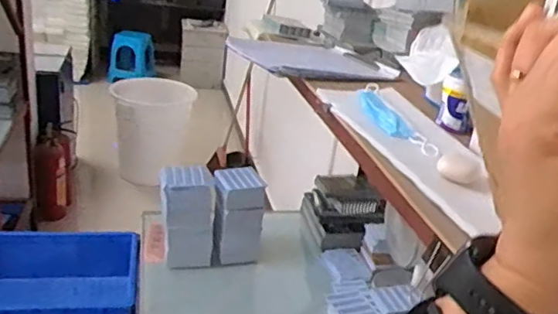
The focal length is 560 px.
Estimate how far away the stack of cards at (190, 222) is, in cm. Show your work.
Edge pixels: (186, 165), (191, 267)
Actual size ≈ 27.5 cm
Size in pixels = √((191 - 186)² + (267 - 165)²) = 102 px
Distance = focal length × actual size / size in pixels = 560 × 27.5 / 102 = 151.0 cm
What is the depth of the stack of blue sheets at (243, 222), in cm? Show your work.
Edge pixels: (238, 167), (238, 264)
Actual size ≈ 27.0 cm
Size in pixels = 264 - 167 = 97 px
Distance = focal length × actual size / size in pixels = 560 × 27.0 / 97 = 155.9 cm
